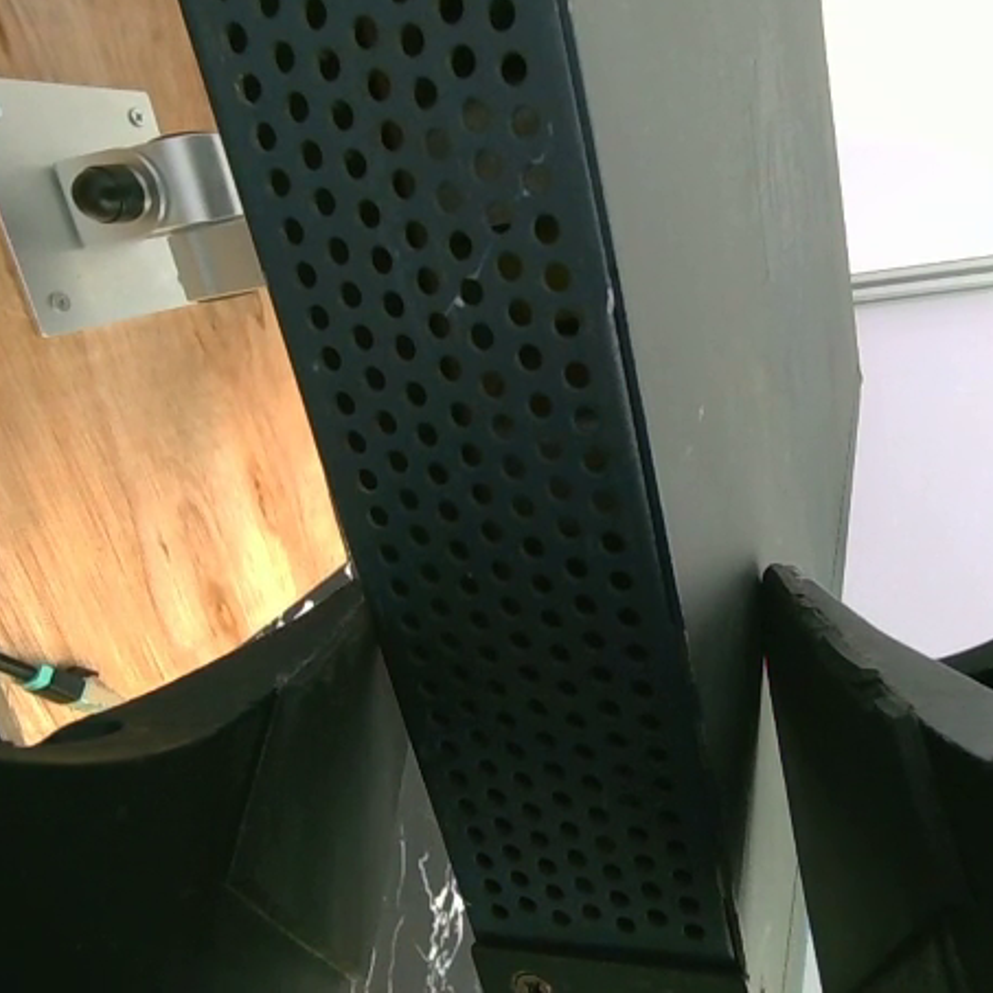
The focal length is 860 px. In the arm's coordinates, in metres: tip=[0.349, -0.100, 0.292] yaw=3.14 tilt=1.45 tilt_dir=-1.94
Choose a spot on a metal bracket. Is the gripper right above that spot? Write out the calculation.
Metal bracket: pixel (110, 191)
Spot straight below the gripper: (595, 585)
Error right in the image ≈ 0.066 m (measured parallel to the ground, though from here the point appears left of the landing spot)
Error up in the image ≈ 0.181 m
Image right, in the arm's axes = (cos(yaw), sin(yaw)) = (cos(3.14), sin(3.14)) = (-1.000, 0.002)
Image up, in the arm's axes = (-sin(yaw), cos(yaw)) = (-0.002, -1.000)
Move = error right × image right + error up × image up = 0.066 × (-1.000, 0.002) + 0.181 × (-0.002, -1.000) = (-0.066, -0.181) m
Goal = tip + move = (0.349, -0.100) + (-0.066, -0.181) = (0.283, -0.281) m
Length of the move = √((-0.066)² + (-0.181)²) = 0.193 m
Lined up (within 0.02 m)? 0.193 ≥ 0.02, so no
